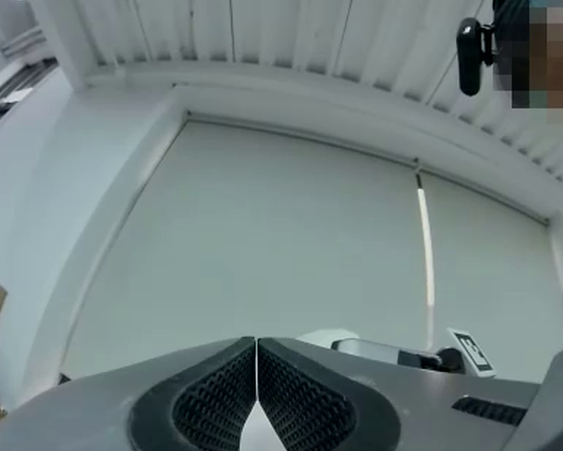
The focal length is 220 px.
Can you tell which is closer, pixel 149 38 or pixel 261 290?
pixel 261 290

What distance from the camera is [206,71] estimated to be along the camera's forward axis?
4.284ft

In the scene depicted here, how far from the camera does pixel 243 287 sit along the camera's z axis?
3.159ft

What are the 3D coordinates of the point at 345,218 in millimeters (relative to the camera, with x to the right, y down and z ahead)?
(351, -36, 1200)

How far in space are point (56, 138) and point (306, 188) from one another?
179.8cm

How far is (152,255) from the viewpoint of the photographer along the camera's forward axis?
97.3 cm

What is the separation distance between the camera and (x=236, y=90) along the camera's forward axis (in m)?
1.339

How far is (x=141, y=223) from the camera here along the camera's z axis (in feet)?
3.433

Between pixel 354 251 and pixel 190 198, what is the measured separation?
918 mm

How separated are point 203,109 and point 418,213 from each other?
1621 mm

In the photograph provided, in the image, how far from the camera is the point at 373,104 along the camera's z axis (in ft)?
4.233

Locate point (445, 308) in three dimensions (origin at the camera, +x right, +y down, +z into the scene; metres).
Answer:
(0.890, 0.433, 1.030)

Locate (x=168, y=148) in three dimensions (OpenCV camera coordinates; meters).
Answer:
(-0.739, -0.521, 1.313)

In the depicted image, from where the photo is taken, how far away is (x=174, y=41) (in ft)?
4.061

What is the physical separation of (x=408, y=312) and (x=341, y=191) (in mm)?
746

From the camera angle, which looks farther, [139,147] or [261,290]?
[139,147]

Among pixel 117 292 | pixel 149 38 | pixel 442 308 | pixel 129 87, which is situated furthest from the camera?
pixel 129 87

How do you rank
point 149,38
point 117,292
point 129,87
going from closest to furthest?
point 117,292
point 149,38
point 129,87

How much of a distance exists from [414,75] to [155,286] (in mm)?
2009

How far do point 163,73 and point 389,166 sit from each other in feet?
5.727

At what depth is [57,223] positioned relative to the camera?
78.0 centimetres

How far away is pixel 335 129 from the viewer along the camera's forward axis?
57.25 inches

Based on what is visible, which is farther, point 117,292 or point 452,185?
point 452,185
